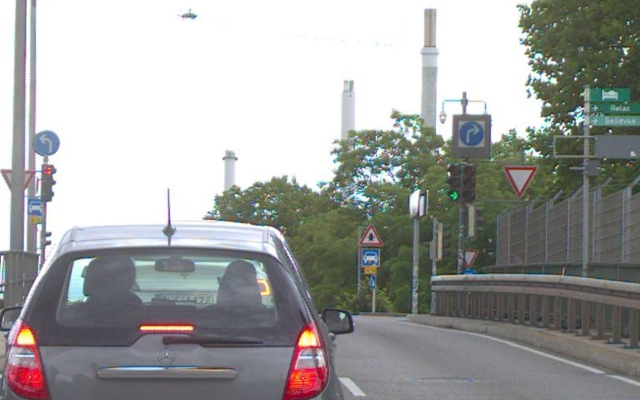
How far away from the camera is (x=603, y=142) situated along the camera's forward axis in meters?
48.9

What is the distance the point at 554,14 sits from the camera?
2004 inches

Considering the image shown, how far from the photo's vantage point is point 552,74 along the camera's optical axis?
49.9m

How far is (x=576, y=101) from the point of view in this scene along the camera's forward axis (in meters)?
50.6

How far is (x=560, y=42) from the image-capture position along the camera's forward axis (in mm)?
49459

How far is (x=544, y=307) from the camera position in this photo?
44.1 metres

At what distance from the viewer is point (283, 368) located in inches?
512

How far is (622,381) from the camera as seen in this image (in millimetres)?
28918

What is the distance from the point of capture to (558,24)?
5100 cm

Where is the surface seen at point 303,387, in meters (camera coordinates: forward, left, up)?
(13.01, 0.08, -0.90)

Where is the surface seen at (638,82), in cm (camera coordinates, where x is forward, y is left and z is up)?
(4790, -562, 205)

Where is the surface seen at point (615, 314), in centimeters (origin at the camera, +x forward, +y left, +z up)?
(4070, -444, -170)
